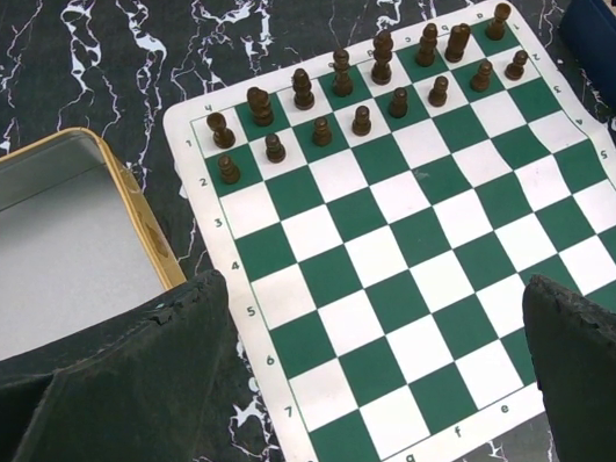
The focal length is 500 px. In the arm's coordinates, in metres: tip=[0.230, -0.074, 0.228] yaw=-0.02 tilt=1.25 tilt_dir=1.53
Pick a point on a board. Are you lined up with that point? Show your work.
Board: pixel (382, 237)
Going straight down, the gripper lands at: (358, 361)
Gap right in the image ≈ 0.016 m
Gap up in the image ≈ 0.092 m
Image right, in the arm's axes = (cos(yaw), sin(yaw)) = (cos(-0.02), sin(-0.02)) = (1.000, -0.020)
Image up, in the arm's axes = (-sin(yaw), cos(yaw)) = (0.020, 1.000)
Move = gap right · image right + gap up · image up = 0.016 · (1.000, -0.020) + 0.092 · (0.020, 1.000) = (0.018, 0.092) m
Target = tip + move = (0.230, -0.074) + (0.018, 0.092) = (0.248, 0.018) m
Distance to move = √(0.018² + 0.092²) = 0.094 m
Lined up (within 0.02 m)? 0.094 ≥ 0.02, so no
